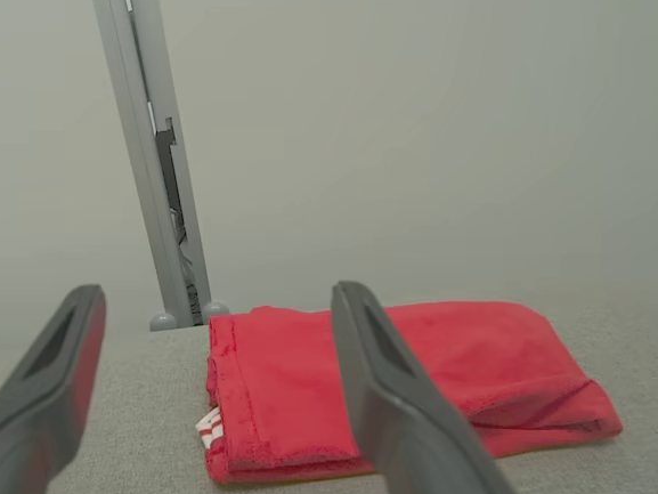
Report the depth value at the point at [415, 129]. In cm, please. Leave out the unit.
72.5
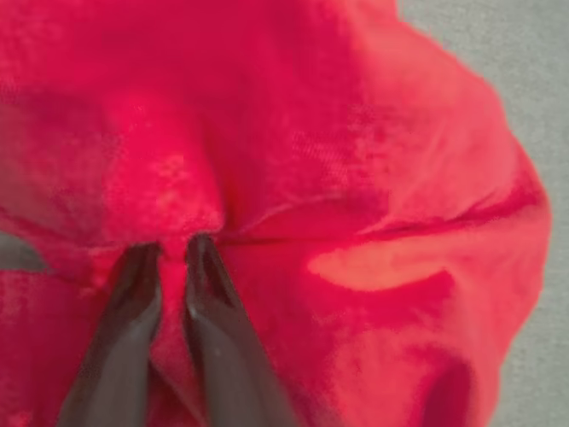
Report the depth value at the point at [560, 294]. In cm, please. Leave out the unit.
22.9
